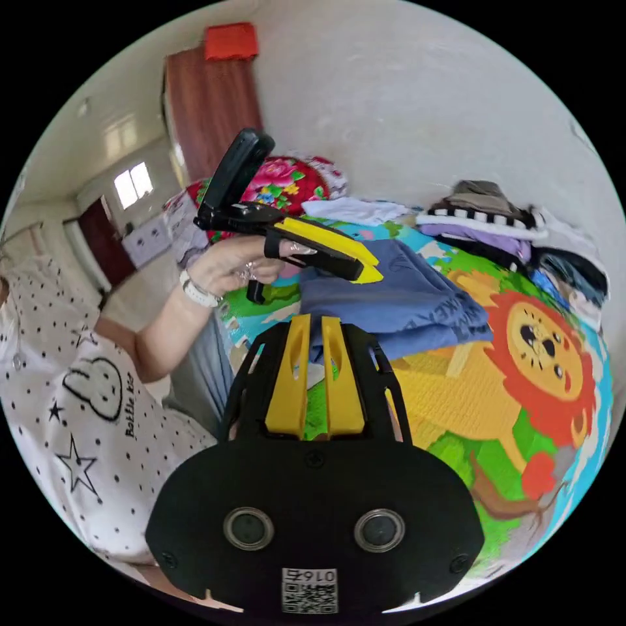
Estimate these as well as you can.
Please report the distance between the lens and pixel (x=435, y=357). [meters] 0.200 m
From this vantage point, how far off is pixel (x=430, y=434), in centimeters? 14.2 cm
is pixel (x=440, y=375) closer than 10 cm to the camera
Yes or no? No
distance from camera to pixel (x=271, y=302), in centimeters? 33.3 cm
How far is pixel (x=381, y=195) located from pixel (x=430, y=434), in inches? 38.3 in
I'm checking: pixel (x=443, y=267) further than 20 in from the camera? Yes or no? No
